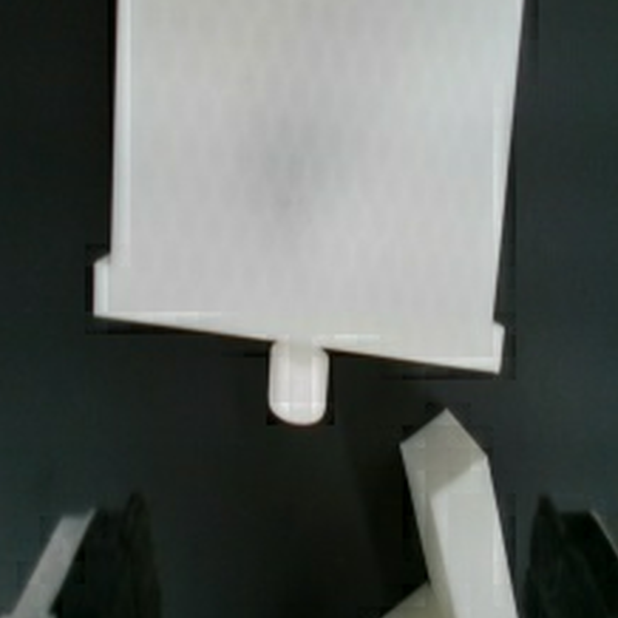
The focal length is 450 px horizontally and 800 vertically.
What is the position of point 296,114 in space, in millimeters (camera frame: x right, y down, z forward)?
(-3, -29, 120)

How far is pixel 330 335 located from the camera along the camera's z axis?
4.97 inches

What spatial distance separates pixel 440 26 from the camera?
0.406 ft

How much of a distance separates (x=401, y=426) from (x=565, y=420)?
2.77 inches

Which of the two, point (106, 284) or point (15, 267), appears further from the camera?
point (15, 267)

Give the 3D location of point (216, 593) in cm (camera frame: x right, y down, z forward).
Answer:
(-3.5, 6.1, 17.2)

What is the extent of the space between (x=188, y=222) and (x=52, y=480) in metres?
0.086

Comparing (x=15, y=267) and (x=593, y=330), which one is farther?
(x=593, y=330)

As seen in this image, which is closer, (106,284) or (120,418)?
(106,284)

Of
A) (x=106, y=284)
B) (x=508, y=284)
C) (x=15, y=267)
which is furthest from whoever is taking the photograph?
(x=508, y=284)

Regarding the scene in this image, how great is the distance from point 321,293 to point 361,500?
70 mm

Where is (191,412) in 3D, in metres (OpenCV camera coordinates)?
(-0.043, 0.021, 0.165)

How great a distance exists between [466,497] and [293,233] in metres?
0.077

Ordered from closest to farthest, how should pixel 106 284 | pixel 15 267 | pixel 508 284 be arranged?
pixel 106 284, pixel 15 267, pixel 508 284

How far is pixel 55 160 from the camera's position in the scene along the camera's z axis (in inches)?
5.99

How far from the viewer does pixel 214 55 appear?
0.117 m

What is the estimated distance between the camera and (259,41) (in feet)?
0.388

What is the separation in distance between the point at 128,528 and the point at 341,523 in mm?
111

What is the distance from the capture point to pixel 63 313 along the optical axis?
0.157 metres

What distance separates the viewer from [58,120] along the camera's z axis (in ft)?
0.496

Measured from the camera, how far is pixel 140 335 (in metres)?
0.160

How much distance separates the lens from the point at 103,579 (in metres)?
0.070

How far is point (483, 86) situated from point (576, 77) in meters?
0.074
